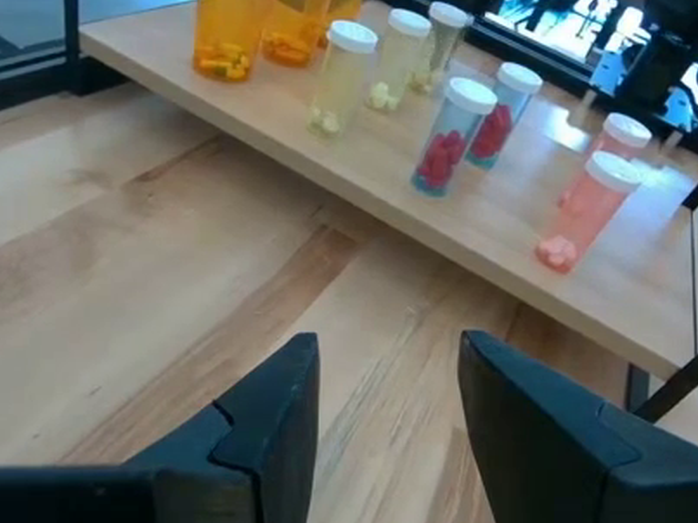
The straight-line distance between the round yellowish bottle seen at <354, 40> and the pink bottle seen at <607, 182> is 145 mm.
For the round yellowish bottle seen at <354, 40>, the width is 24 mm.
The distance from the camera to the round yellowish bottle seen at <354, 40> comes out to 292 mm.
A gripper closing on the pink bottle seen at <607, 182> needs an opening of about 21 mm.
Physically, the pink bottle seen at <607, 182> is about 62 mm in length.
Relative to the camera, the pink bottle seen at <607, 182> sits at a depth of 264 mm.
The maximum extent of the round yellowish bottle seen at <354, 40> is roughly 62 mm.
